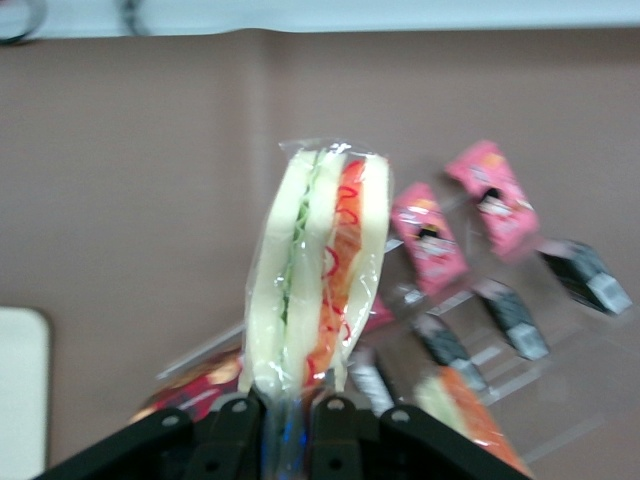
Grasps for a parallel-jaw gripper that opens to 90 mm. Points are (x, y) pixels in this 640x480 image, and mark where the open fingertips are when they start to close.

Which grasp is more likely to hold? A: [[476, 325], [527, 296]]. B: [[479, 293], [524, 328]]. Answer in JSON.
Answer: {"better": "A", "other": "finger_hits_object"}

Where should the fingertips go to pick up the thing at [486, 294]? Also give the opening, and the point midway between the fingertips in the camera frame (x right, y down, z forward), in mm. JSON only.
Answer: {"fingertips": [[485, 330], [526, 305]], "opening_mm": 50, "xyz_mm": [191, 82, 403]}

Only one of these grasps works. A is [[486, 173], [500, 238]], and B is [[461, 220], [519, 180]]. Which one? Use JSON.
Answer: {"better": "B", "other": "too_narrow"}

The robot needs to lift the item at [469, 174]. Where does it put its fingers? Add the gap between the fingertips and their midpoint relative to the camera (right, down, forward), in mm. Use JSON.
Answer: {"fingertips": [[463, 221], [518, 182]], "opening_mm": 83, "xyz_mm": [206, -48, 475]}

